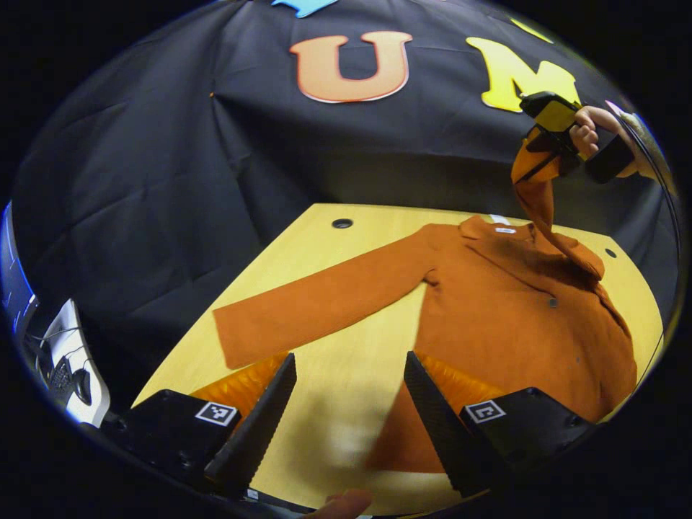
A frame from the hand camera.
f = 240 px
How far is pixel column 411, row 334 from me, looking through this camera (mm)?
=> I'd estimate 275 mm.
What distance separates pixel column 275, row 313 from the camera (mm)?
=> It's about 323 mm away.
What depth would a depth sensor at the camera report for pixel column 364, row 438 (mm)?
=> Approximately 160 mm.
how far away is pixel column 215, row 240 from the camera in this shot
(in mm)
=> Estimated at 639 mm.
